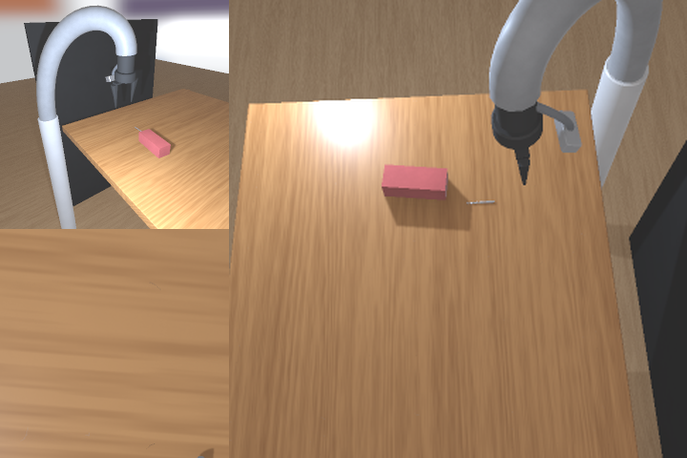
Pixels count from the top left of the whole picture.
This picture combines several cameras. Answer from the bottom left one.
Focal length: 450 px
Q1. What's the 3D distance the spot at [76, 258] to the spot at [27, 404]? Answer in cm. Round it. Return JSON.
A1. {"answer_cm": 7}

Q2. Can you measure the spot at [136, 367] to the spot at [180, 247]? Answer in cm. Round it. Return JSON.
A2. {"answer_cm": 6}

Q3. Range to the spot at [124, 432]? Answer in cm. Round it. Return JSON.
A3. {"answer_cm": 21}

Q4. I need to know: is the spot at [180, 247] over 10 centimeters from the camera? Return JSON.
A4. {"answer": true}

Q5. I want to know how far the spot at [124, 432] is from the spot at [5, 421]. Answer in cm. Round it. Return JSON.
A5. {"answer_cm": 5}

Q6. Camera distance of the spot at [76, 258]? Answer in cm. Round it. Return JSON.
A6. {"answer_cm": 19}

